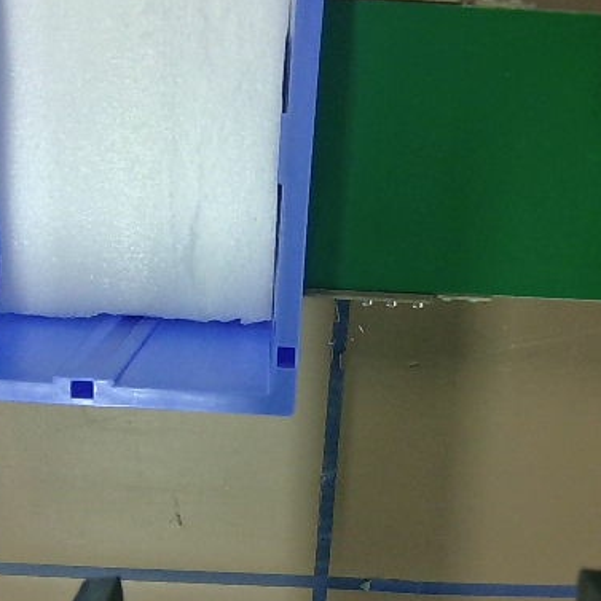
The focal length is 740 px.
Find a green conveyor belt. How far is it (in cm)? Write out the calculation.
Position in the image: (507, 152)
Edges: (548, 297), (563, 14)
Size in the image = √((563 − 548)² + (297 − 14)²) = 283 px
Real size ≈ 14.6 cm
Depth = focal length × real size ÷ size in the image = 740 × 14.6 ÷ 283 = 38.2 cm
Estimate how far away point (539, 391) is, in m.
0.50
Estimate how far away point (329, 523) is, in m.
0.52
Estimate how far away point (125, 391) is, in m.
0.35
